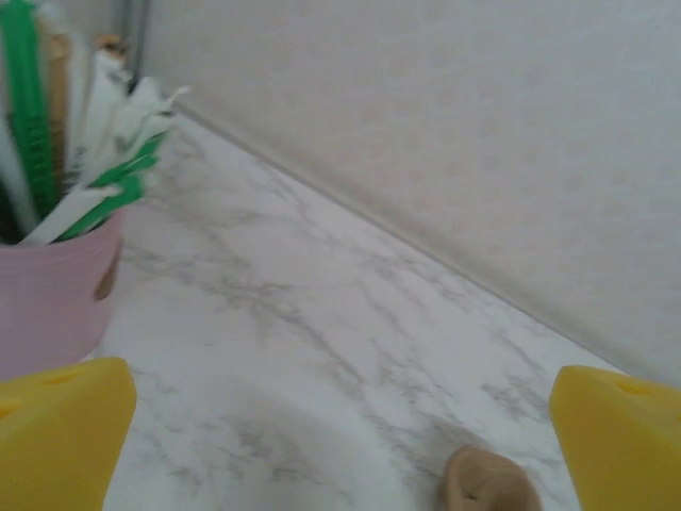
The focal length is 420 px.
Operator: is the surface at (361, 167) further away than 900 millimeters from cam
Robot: Nope.
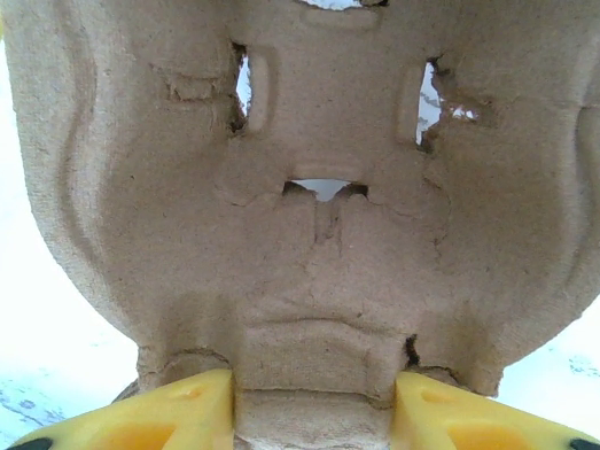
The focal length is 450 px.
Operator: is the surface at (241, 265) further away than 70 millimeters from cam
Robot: Yep.
